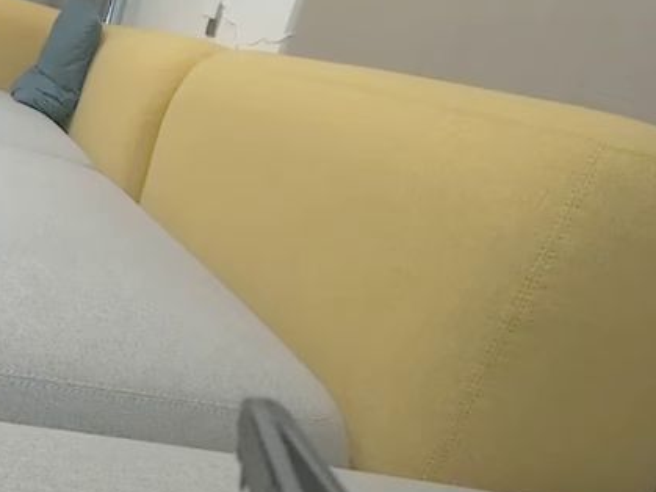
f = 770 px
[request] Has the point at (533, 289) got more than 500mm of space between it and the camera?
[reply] yes
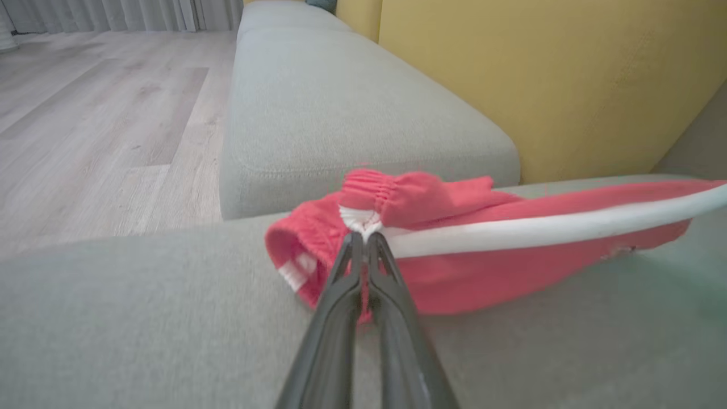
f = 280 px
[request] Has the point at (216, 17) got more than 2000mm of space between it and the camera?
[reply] yes
